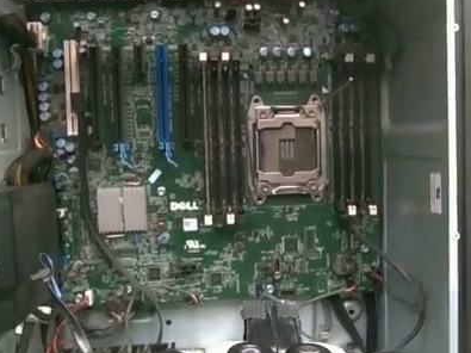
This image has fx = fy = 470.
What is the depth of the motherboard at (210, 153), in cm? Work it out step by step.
Actual size ≈ 28.1 cm
Edge pixels: (202, 1), (219, 299)
Size in the image = √((219 − 202)² + (299 − 1)²) = 298 px
Distance from the camera = focal length × actual size / size in the image = 470 × 28.1 / 298 = 44.3 cm
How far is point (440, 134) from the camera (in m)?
0.336
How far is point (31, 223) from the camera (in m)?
0.351
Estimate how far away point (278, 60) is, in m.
0.442
